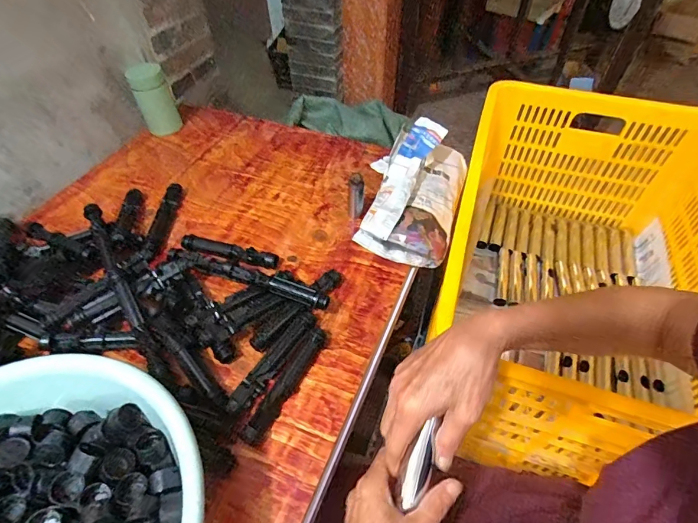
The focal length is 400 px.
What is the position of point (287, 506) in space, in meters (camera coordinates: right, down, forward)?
(-0.059, 0.235, 0.380)

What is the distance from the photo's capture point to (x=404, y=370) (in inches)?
12.66

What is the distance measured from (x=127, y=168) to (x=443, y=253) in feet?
1.951

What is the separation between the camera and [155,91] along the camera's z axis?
76.6 centimetres

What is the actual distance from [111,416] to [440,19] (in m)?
2.162

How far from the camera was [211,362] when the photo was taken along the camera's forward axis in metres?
0.467

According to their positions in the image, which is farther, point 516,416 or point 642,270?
point 642,270

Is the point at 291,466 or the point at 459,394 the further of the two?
the point at 291,466

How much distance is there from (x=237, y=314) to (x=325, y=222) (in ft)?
0.712

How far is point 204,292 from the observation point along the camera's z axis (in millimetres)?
548

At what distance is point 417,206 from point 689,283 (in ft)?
1.668

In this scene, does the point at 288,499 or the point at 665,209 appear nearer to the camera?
the point at 288,499

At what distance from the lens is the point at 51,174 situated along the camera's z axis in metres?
0.684

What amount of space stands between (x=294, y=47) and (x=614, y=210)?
1.491 metres

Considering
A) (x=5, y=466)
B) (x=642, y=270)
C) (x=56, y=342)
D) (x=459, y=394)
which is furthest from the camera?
(x=642, y=270)

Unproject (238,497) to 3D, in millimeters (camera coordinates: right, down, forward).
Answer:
(-107, 229, 385)

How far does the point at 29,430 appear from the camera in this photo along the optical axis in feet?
1.246

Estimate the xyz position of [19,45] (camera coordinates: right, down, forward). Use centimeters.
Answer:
(-49.1, -32.1, 59.1)

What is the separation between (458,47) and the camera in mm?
2101

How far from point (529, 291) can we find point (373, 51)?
1.369 meters

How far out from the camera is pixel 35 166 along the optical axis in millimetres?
660

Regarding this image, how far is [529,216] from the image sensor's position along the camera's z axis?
95.2 centimetres

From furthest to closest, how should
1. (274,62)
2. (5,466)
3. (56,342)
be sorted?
(274,62), (56,342), (5,466)
